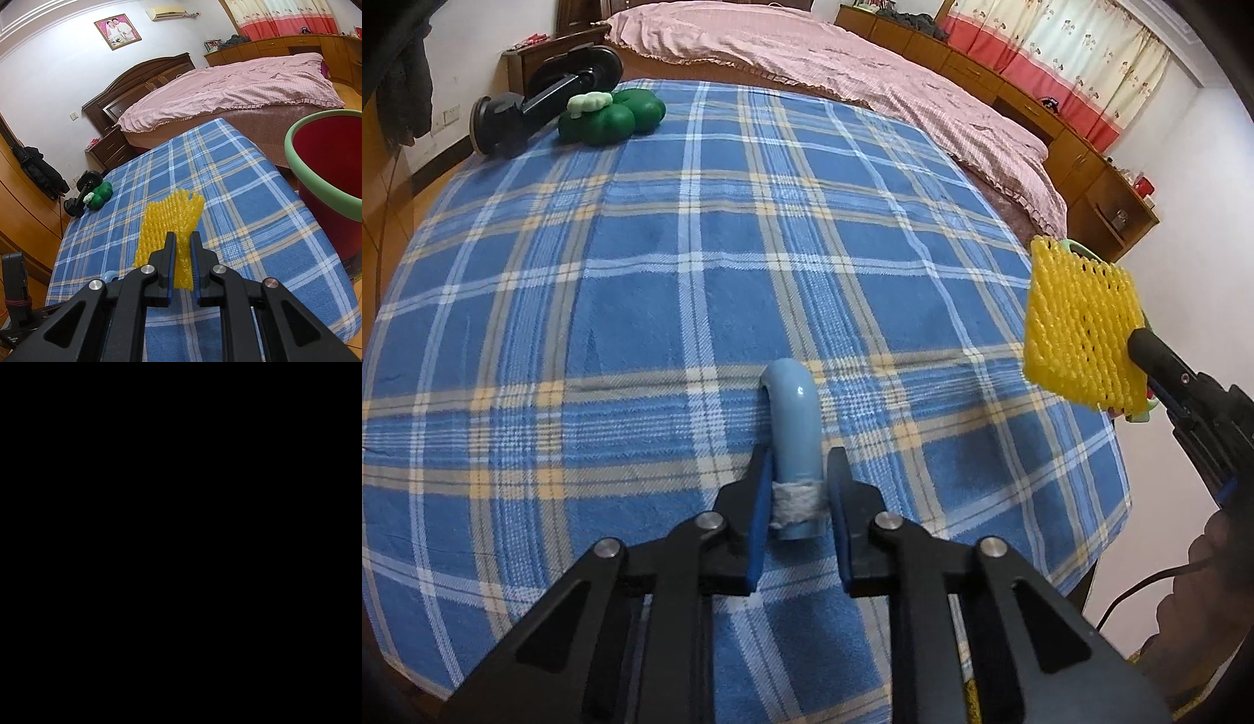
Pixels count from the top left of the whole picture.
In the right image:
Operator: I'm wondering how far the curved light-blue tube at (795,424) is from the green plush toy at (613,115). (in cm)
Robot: Roughly 26.6cm in a straight line.
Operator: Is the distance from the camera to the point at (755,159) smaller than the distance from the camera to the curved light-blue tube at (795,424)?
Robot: No.
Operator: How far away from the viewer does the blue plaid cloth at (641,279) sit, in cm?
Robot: That's 15.0cm.
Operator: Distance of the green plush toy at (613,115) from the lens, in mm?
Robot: Close to 179mm.
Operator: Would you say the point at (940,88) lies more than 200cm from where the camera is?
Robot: No.
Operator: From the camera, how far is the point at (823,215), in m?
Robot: That's 0.210m.
